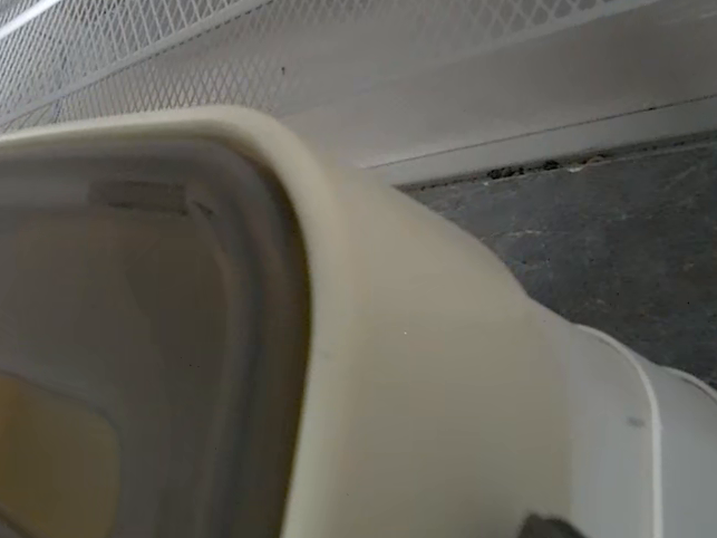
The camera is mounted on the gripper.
<question>Determine whether the spot at (553, 498) is located at a distance greater than 9 centimeters from the camera.</question>
<answer>yes</answer>
<question>Range to the spot at (329, 426)?</question>
<answer>about 9.6 centimeters</answer>
<question>Can you tell how far the spot at (317, 454) is from the camera?</question>
<answer>about 9.5 centimeters</answer>
<question>For this image, determine the depth of the spot at (395, 419).</question>
<answer>about 10.3 centimeters</answer>
